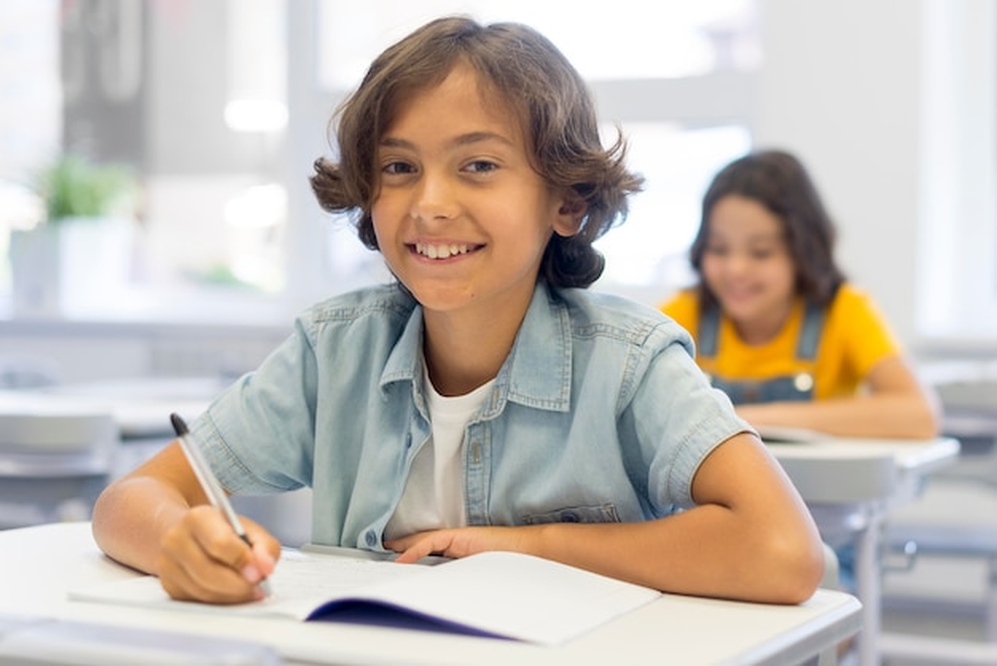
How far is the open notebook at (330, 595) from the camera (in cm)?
121.3
